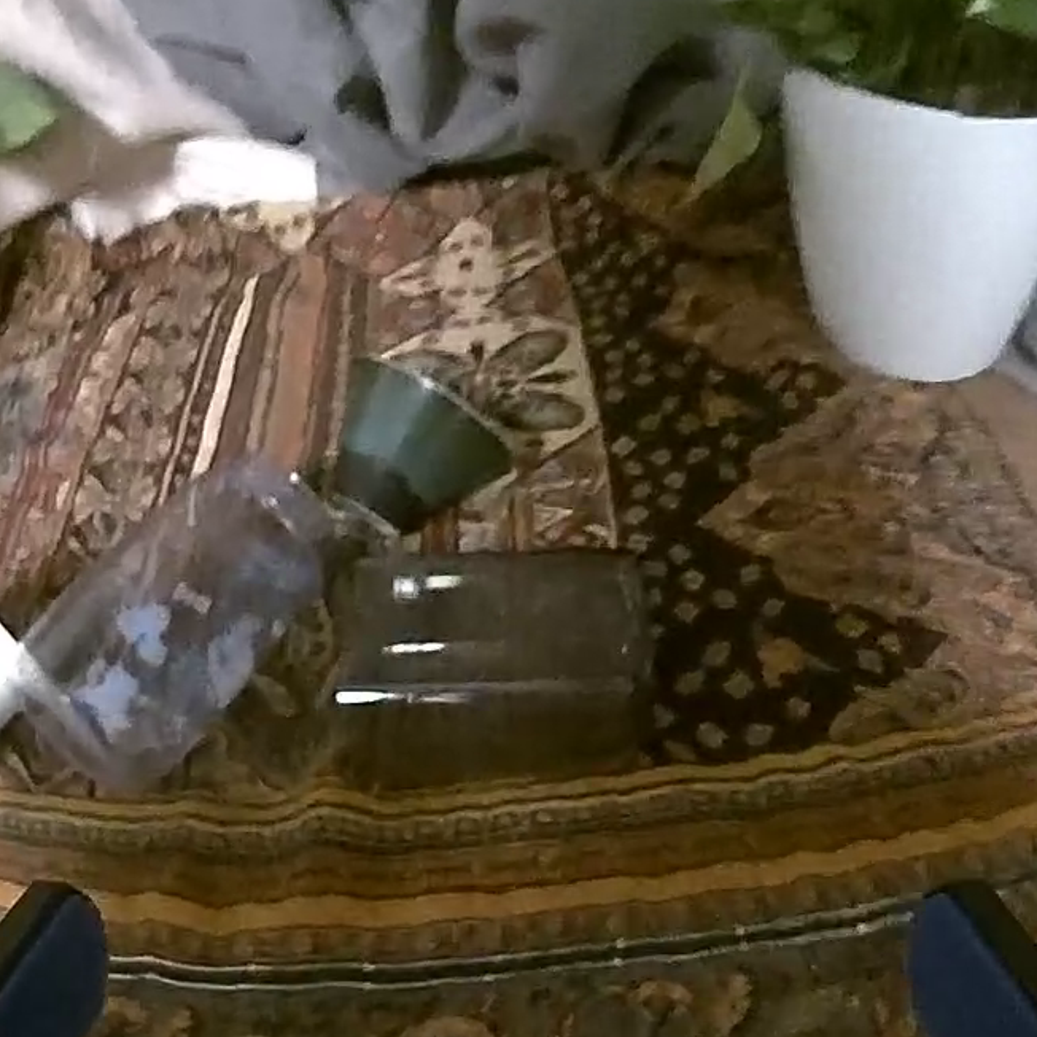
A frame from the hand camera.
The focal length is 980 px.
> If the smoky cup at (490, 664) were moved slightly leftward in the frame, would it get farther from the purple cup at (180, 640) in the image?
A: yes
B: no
B
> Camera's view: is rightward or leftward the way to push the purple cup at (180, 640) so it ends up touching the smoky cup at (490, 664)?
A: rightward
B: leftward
A
